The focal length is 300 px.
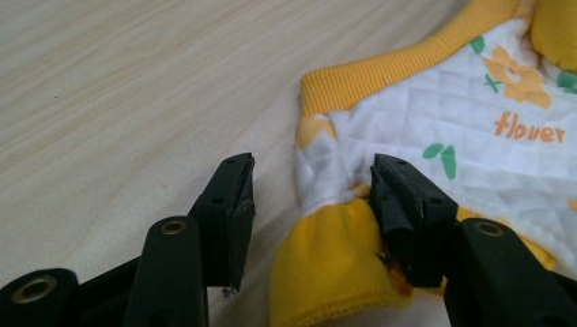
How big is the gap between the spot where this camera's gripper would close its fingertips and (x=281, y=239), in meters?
0.024

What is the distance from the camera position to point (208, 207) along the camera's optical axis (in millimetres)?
70

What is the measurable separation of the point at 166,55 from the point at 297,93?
6.2 centimetres

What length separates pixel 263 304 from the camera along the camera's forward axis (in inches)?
3.91

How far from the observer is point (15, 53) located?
5.04 inches

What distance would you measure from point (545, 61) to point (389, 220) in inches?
3.91

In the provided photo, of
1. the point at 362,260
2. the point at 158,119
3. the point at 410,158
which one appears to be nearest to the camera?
the point at 362,260

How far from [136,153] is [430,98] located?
0.109 meters

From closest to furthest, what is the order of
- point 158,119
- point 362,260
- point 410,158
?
1. point 362,260
2. point 410,158
3. point 158,119

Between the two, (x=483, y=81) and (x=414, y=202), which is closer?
(x=414, y=202)

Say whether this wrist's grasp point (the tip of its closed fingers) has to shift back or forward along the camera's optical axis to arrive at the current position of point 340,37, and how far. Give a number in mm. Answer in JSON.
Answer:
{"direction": "forward", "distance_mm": 29}

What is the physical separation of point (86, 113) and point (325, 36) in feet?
0.365

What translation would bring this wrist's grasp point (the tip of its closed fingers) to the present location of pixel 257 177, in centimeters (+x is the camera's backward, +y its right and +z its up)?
(-0.2, -2.2, 0.2)

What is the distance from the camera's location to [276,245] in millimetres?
106

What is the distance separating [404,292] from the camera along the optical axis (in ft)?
0.231

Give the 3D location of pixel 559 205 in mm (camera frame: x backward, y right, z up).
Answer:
(-86, 80, -12)

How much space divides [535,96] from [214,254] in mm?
112

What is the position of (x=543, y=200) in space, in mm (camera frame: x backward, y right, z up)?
(-86, 75, -11)

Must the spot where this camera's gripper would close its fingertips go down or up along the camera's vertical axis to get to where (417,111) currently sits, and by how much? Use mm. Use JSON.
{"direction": "up", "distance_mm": 24}

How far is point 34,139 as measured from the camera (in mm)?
115

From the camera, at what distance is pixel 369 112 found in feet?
0.314

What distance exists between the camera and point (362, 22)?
0.481ft

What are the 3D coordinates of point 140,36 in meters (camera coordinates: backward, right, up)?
(-0.136, -0.068, 0.059)

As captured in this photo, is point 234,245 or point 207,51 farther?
point 207,51

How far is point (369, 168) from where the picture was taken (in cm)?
9.2

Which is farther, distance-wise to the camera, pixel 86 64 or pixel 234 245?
pixel 86 64
